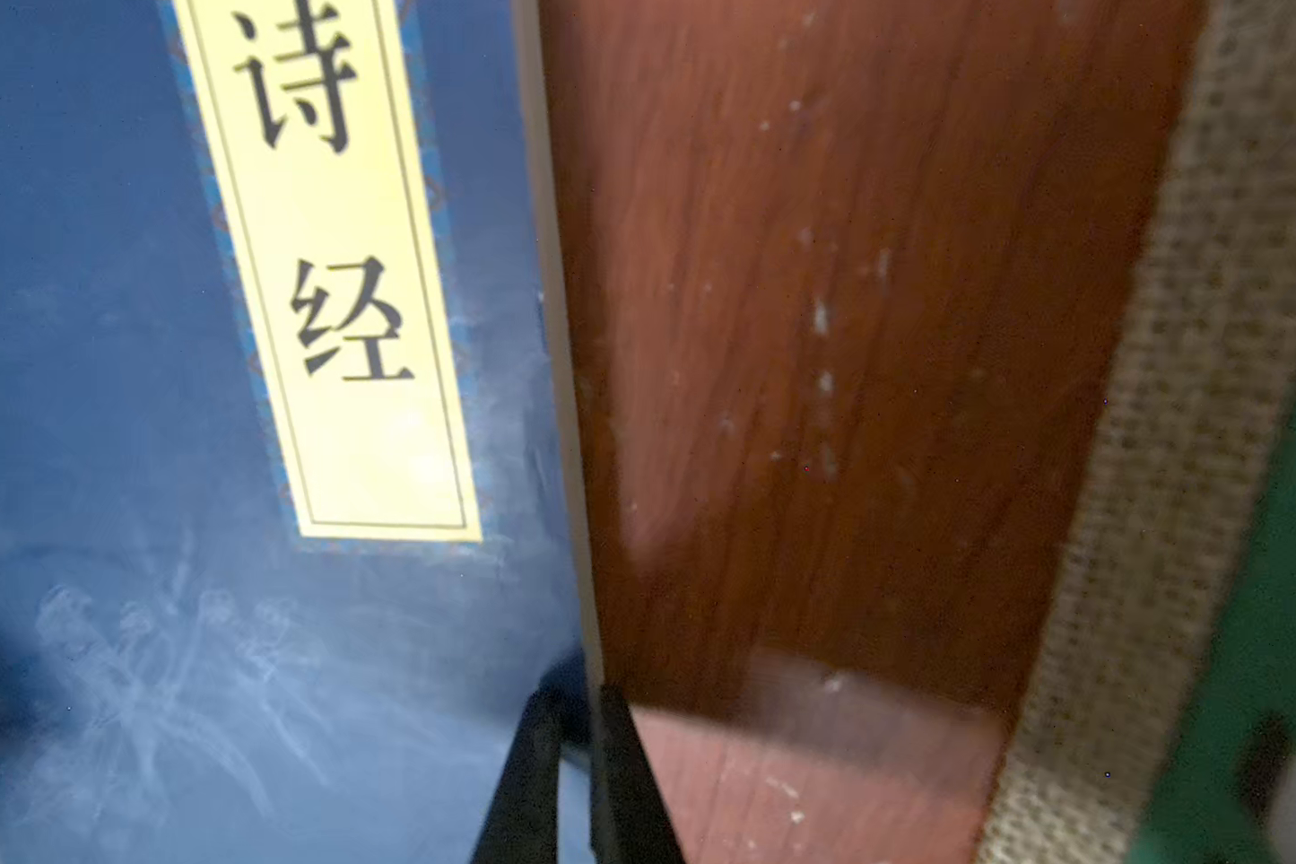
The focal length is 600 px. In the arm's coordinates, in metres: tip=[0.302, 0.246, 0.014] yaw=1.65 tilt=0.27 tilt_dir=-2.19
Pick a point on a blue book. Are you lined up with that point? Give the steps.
Blue book: at (151, 205)
Spot straight below the gripper: (591, 729)
Gap right in the picture ≈ -0.062 m
Gap up in the picture ≈ 0.073 m
Picture right, in the arm's axes = (cos(yaw), sin(yaw)) = (cos(1.65), sin(1.65)) = (-0.079, 0.997)
Picture up, in the arm's axes = (-sin(yaw), cos(yaw)) = (-0.997, -0.079)
Move = gap right × picture right + gap up × picture up = -0.062 × (-0.079, 0.997) + 0.073 × (-0.997, -0.079) = (-0.068, -0.068) m
Target = tip + move = (0.302, 0.246) + (-0.068, -0.068) = (0.234, 0.178) m
Distance to move = √((-0.068)² + (-0.068)²) = 0.096 m
Lined up (within 0.02 m)? 0.096 ≥ 0.02, so no
